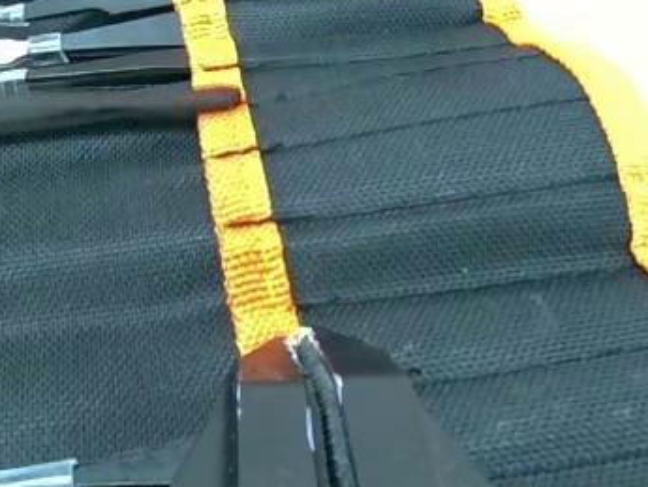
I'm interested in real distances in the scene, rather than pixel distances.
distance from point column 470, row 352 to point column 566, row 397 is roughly 1.4 cm
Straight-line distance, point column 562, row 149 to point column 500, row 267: 2.5 cm.
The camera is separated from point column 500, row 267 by 11.9 cm.
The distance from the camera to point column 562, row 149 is 12.9 cm.
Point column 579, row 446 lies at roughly 9.7 cm from the camera.
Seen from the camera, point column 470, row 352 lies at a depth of 10.8 cm.
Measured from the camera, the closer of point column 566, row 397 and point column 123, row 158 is point column 566, row 397.
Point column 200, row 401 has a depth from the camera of 10.3 cm.
